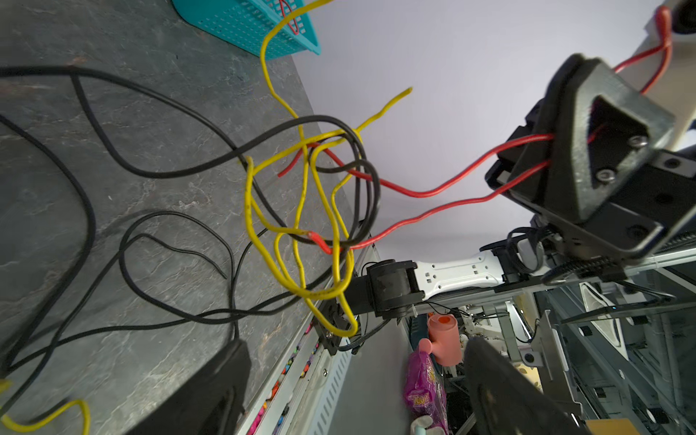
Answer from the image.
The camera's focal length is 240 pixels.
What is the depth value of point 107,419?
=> ~15.8 centimeters
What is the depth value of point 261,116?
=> ~41.4 centimeters
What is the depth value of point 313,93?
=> ~67.5 centimeters
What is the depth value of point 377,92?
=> ~64.7 centimeters
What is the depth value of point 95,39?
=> ~21.6 centimeters
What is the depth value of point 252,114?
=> ~39.2 centimeters
